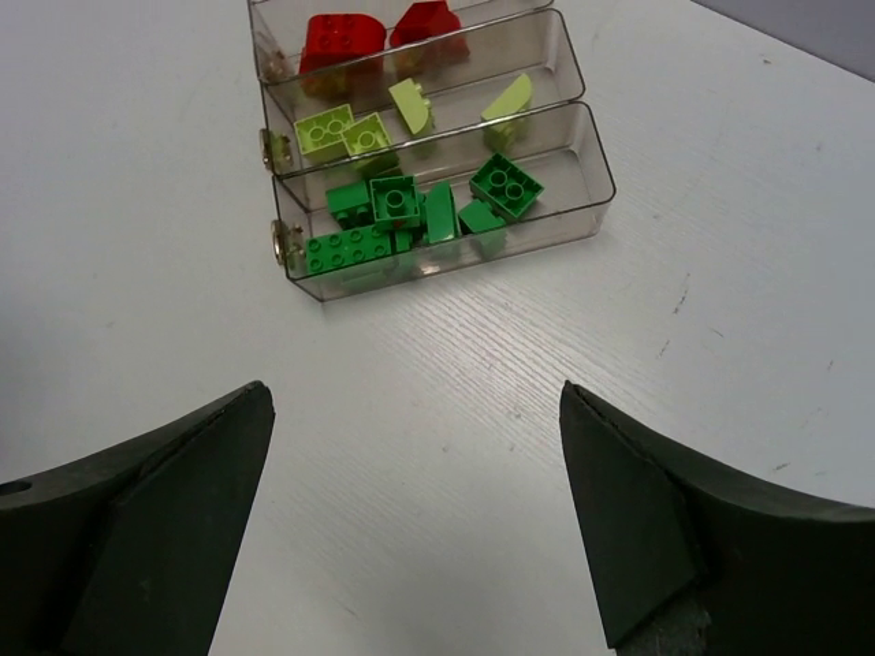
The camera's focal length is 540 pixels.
Operator: Would the gripper, opening to 7 centimetres, be too small for the stray green brick at pixel (350, 208)? Return a boolean.
Robot: False
Operator: Considering the location of the stray green brick at pixel (350, 208), what displacement along the camera's left/right, up/down and forward/back would the dark green lego at pixel (442, 222) need to reach it? (Unit: centimeters)
Robot: Left by 6.8 centimetres, up by 1.4 centimetres, forward by 1.5 centimetres.
Operator: Is the square green lego at pixel (397, 197) slimmer than 1.8 centimetres? Return a boolean.
Robot: False
Operator: Along the camera's axes, how far is it from the square green lego at pixel (397, 197) to the stray green brick at pixel (350, 208) in each of left/right, up/down and forward/back? (Unit: centimeters)
Robot: Left by 3.6 centimetres, down by 0.4 centimetres, forward by 1.7 centimetres.
